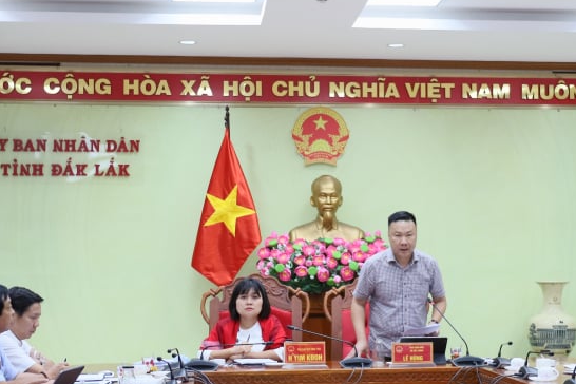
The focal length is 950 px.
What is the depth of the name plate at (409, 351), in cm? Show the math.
Edges: (391, 353), (432, 353)
Physical span ≈ 20.9 cm
Apparent span = 432 - 391 = 41 px
Depth = focal length * physical span / apparent span = 950 * 20.9 / 41 = 484.3 cm
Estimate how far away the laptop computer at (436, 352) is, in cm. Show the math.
Edges: (399, 342), (447, 344)
Physical span ≈ 24.7 cm
Apparent span = sqrt((447 - 399)^2 + (344 - 342)^2) = 48 px
Depth = focal length * physical span / apparent span = 950 * 24.7 / 48 = 488.9 cm
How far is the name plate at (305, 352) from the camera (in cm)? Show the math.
Edges: (284, 353), (325, 352)
Physical span ≈ 20.9 cm
Apparent span = sqrt((325 - 284)^2 + (353 - 352)^2) = 41 px
Depth = focal length * physical span / apparent span = 950 * 20.9 / 41 = 484.3 cm
